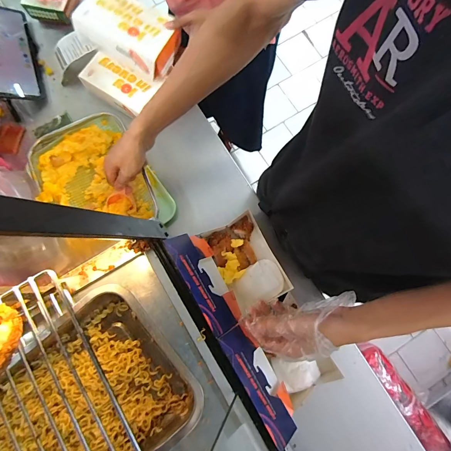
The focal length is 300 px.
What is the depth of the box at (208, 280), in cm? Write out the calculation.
Edge pixels: (172, 237), (225, 331)
Physical size ≈ 19.8 cm
Size in the image = √((225 − 172)² + (331 − 237)²) = 108 px
Distance = focal length × physical size / size in the image = 300 × 19.8 / 108 = 55.0 cm
